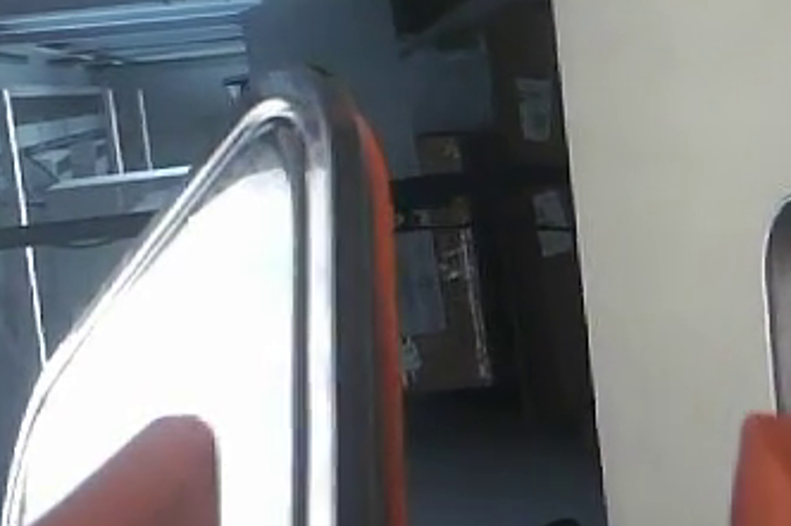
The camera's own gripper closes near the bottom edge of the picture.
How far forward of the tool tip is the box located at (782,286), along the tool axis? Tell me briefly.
It's 26.9 cm.

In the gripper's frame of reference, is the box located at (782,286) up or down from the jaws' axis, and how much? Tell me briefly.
Shift 10.3 cm down.

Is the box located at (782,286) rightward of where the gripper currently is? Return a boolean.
true

